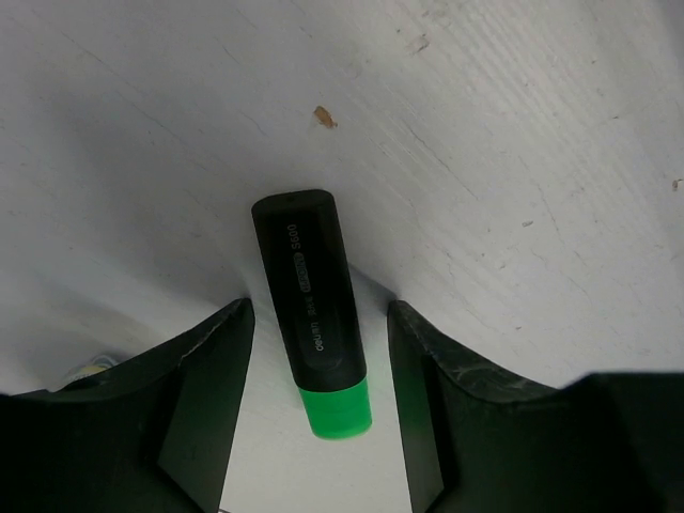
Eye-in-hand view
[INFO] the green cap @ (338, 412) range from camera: 6.0 inches
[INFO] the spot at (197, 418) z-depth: 3.7 inches
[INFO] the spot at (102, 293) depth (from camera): 5.7 inches
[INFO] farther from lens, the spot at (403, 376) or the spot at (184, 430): the spot at (403, 376)
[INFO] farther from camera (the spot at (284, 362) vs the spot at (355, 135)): the spot at (284, 362)
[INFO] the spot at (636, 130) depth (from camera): 4.5 inches
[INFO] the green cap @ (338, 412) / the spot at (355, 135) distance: 3.8 inches
